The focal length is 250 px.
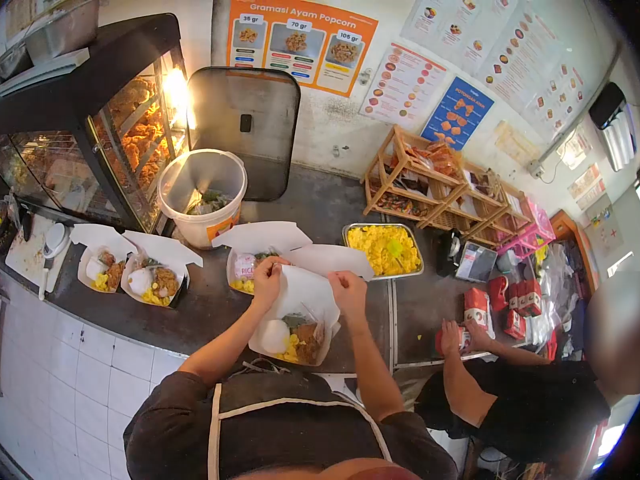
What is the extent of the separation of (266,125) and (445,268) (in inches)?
36.74

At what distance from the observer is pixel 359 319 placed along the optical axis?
0.491 meters

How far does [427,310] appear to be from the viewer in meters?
0.859

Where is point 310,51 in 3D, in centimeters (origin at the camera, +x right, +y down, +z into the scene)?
(-1.6, -56.0, 57.2)

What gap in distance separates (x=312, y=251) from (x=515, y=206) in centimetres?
106.3

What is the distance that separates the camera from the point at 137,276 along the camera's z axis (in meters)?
0.574

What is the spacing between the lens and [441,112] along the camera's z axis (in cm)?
72.2

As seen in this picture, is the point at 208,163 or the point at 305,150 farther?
the point at 305,150

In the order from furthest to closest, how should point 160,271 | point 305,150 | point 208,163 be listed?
1. point 305,150
2. point 208,163
3. point 160,271

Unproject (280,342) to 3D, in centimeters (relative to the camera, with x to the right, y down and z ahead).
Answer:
(-9.6, 25.6, 57.0)

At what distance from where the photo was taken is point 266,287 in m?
0.519

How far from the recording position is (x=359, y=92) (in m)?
0.693

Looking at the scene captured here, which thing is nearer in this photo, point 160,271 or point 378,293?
point 160,271

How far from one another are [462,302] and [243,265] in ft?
2.956

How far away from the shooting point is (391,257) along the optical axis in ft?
2.810

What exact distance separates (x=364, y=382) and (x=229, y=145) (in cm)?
94.5

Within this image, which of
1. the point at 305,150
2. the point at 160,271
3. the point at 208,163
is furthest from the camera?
the point at 305,150

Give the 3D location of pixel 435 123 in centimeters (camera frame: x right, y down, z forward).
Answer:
(43.8, -42.8, 76.5)

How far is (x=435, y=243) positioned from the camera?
1.028 meters

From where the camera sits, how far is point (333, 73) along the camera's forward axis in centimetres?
63.9

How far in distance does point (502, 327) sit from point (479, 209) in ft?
2.244

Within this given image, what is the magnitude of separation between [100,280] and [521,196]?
1.836 meters

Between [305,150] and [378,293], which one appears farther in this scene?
[305,150]
